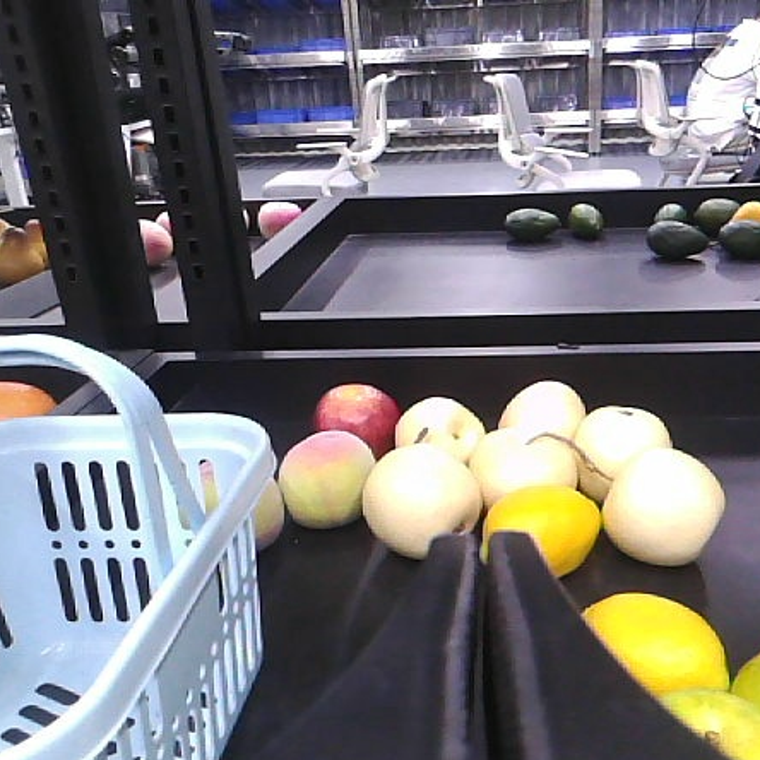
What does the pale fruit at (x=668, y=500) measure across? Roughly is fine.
0.07 m.
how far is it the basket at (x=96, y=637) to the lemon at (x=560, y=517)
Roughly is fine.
0.30 m.
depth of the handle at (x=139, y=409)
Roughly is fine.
0.33 m.
